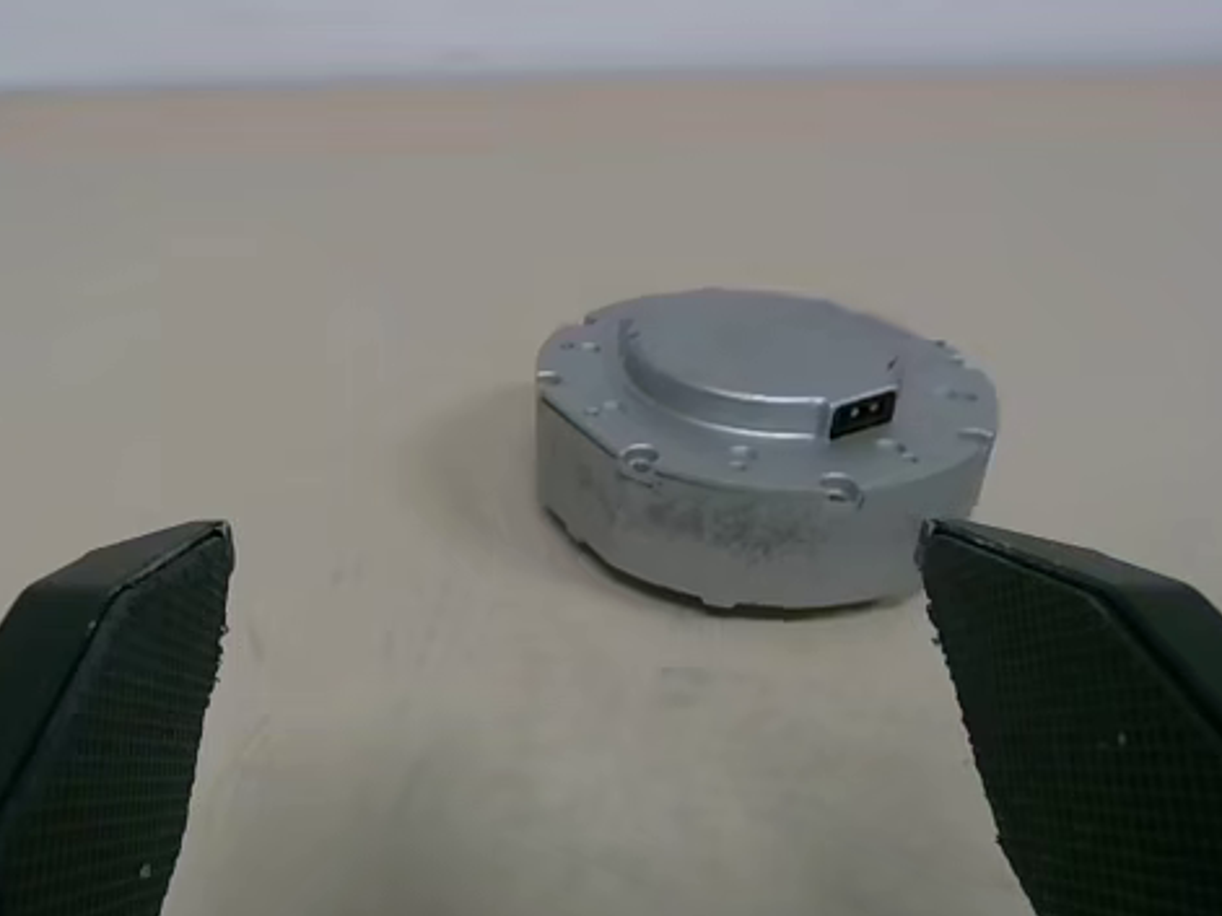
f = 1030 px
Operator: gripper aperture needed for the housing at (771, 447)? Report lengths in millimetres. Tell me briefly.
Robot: The width of the housing at (771, 447) is 84 millimetres.
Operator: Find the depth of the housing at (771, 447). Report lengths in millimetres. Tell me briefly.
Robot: The distance between the lens and the housing at (771, 447) is 183 millimetres.
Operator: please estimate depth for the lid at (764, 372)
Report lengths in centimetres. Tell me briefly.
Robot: The lid at (764, 372) sits 19.2 centimetres from the camera.
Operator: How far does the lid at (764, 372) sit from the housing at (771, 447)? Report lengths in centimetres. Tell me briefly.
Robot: Taking depth into account, the housing at (771, 447) and the lid at (764, 372) are 1.7 centimetres apart.
